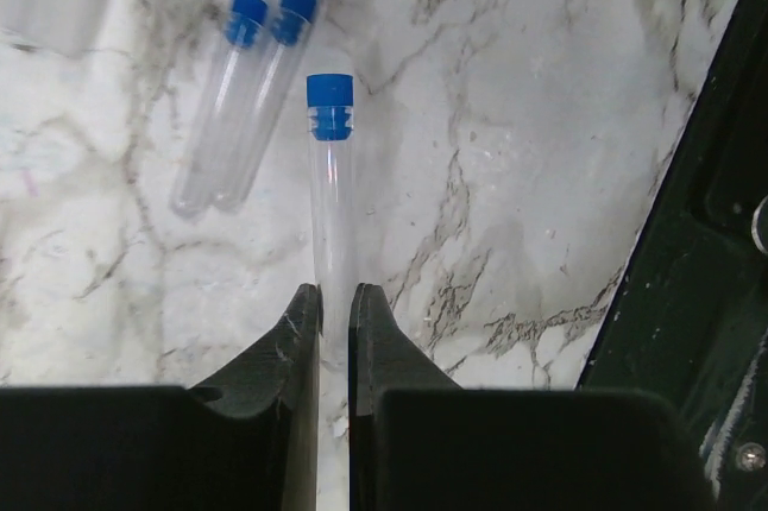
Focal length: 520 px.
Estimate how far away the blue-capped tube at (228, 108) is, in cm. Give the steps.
True span ≈ 1.9 cm
Edge pixels: (199, 100), (247, 114)
Apparent span = √((247 − 199)² + (114 − 100)²) = 50 px
Depth = focal length × true span ÷ apparent span = 520 × 1.9 ÷ 50 = 19.8 cm
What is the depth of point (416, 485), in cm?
3.0
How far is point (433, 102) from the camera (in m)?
0.199
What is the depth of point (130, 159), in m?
0.196
